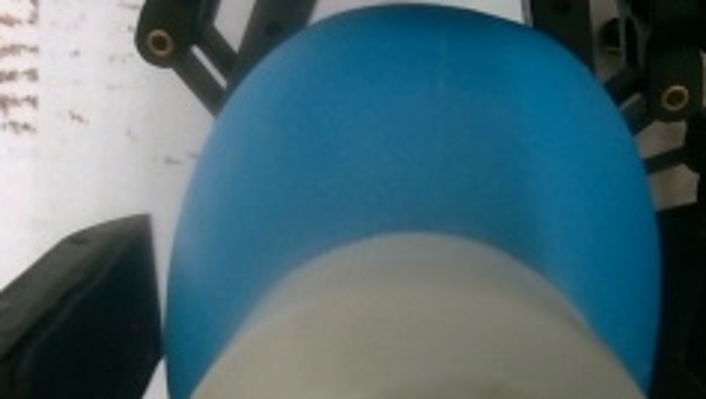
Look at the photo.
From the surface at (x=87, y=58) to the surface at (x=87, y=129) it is 0.03 m.
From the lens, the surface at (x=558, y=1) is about 0.15 m away.
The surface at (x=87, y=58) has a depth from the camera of 0.28 m.
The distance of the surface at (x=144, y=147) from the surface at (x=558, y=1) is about 0.20 m.
